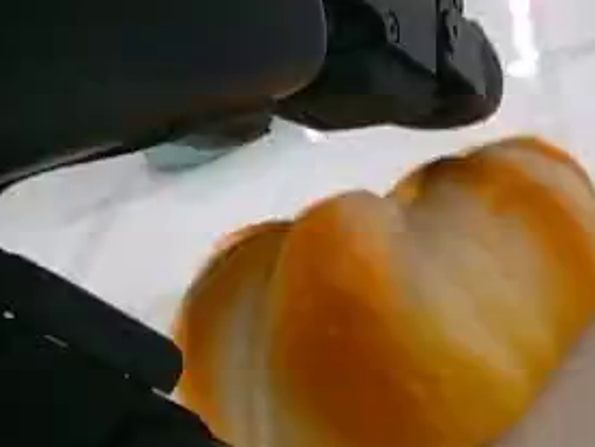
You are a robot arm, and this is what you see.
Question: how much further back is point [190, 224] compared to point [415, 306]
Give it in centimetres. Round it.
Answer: 16

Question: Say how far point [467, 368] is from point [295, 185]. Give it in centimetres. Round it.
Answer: 16

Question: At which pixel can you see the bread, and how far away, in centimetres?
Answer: [396, 323], 15 centimeters

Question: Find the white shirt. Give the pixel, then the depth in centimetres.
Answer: Not found

